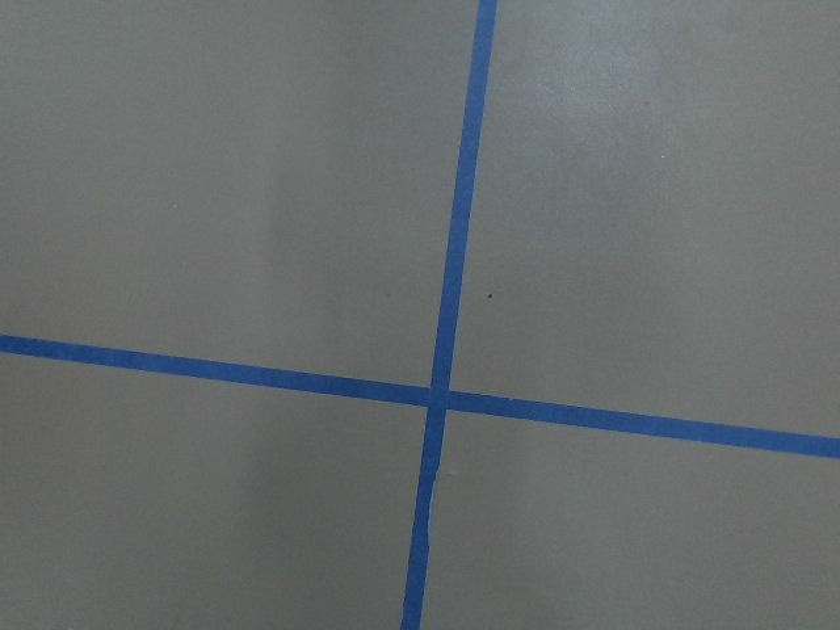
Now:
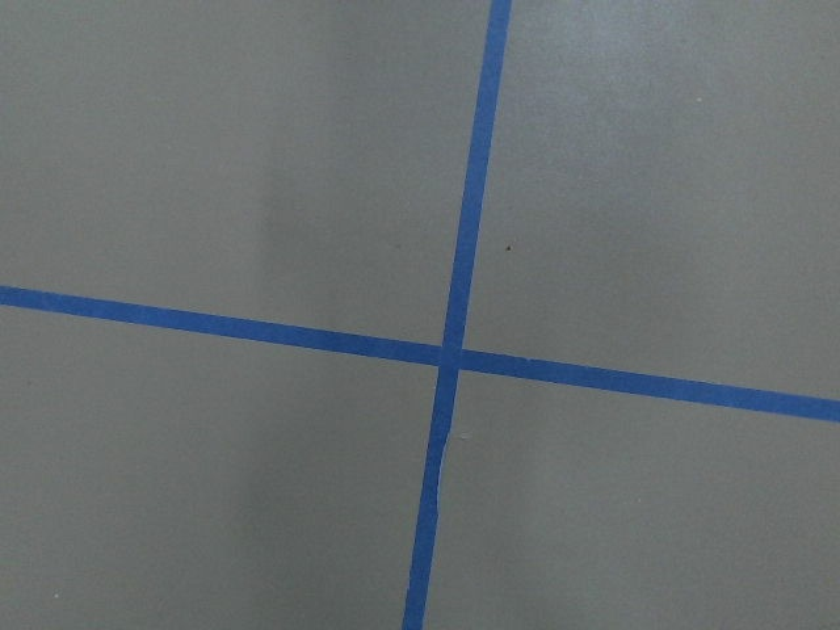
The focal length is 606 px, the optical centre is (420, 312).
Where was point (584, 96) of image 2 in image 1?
[557, 154]
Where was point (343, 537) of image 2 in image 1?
[340, 570]
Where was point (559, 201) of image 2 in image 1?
[536, 251]
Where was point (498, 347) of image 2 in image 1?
[482, 388]
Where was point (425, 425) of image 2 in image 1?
[416, 463]
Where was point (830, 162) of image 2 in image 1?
[785, 211]
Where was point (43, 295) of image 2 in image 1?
[58, 345]
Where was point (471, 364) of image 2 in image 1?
[458, 404]
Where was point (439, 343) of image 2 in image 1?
[427, 385]
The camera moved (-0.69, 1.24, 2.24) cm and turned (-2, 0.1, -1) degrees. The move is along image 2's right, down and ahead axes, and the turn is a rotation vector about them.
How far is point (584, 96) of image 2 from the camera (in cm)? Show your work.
Same point in image 1: (557, 154)
Lens distortion: small
Corrected for the turn = (557, 154) rotated by (2, -0.1, 1) degrees = (560, 134)
Parallax in y = 134 - 96 = 38 px
Pixels from centre = 134 - 312 = -178 px
Depth = (focal length * move down - pixels from centre * move ahead) / parallax = (606 * 1.24 - (-178) * 2.24) / 38 = (751.44 - (-398.72)) / 38 = 1150.16 / 38 = 30.3 cm
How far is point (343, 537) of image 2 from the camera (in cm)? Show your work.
Same point in image 1: (340, 570)
Lens distortion: small
Corrected for the turn = (340, 570) rotated by (2, -0.1, 1) degrees = (336, 544)
Parallax in x = 336 - 343 = -7 px, too small to triangulate
Depth by eye: about 30.5 cm
